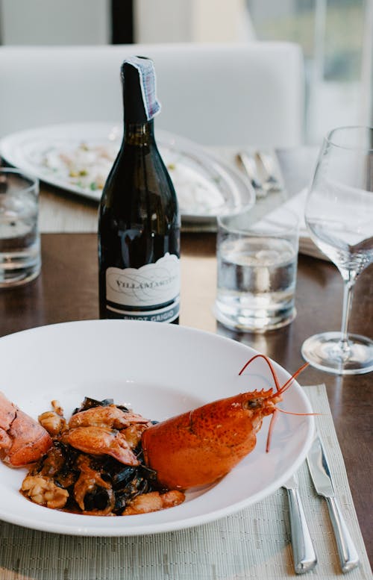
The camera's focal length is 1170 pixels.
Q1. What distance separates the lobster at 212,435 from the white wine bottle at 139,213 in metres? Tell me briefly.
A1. Estimated: 0.300 m.

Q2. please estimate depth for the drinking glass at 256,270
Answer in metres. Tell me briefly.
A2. Maybe 1.149 m.

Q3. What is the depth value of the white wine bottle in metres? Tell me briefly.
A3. Roughly 1.106 m.

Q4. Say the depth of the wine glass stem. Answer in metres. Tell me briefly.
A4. Maybe 1.099 m.

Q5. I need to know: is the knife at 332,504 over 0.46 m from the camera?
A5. yes

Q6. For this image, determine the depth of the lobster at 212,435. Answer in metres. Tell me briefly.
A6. Estimated at 0.877 m.

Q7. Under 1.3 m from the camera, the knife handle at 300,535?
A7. yes

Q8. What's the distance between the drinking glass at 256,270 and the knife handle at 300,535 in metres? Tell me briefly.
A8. It comes to 0.348 m.

